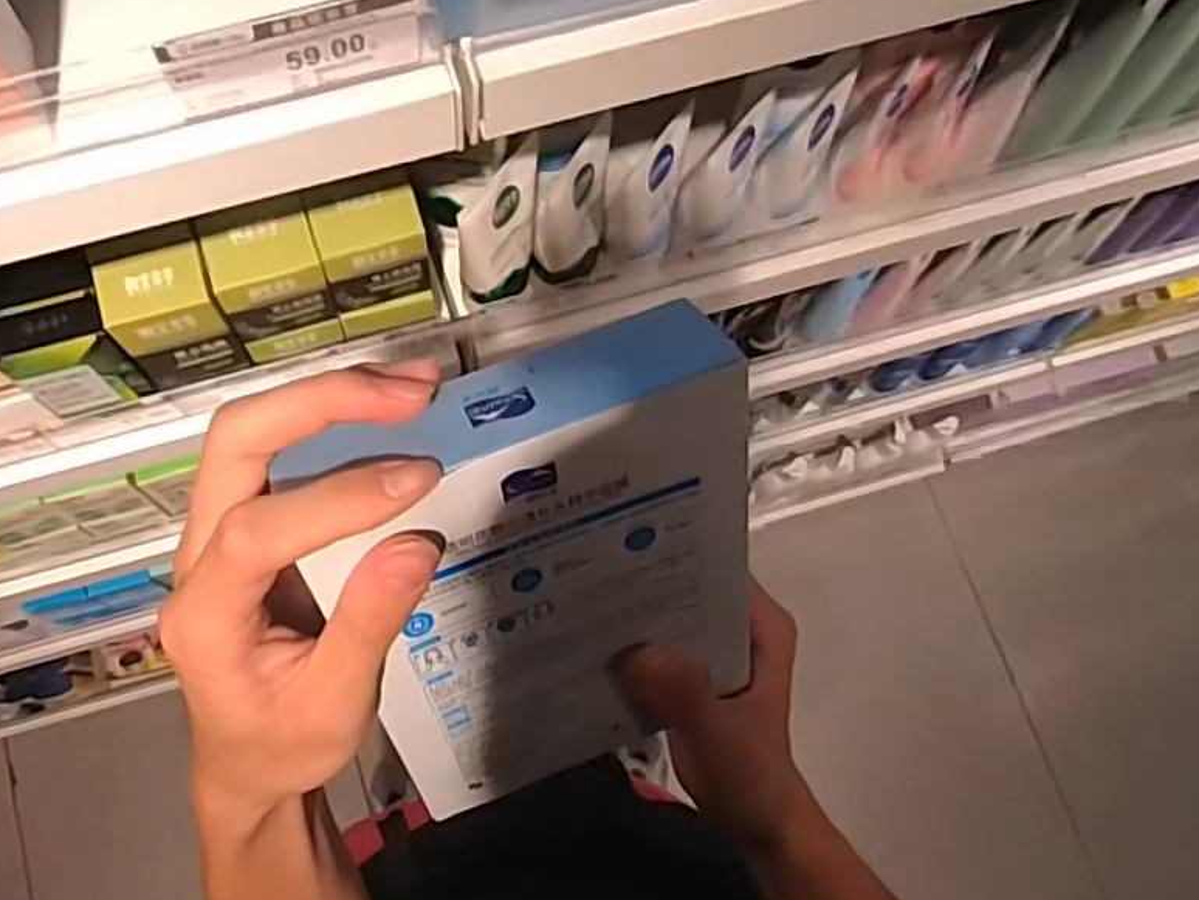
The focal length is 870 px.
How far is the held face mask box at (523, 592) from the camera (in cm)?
30.8
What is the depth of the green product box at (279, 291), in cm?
54.6
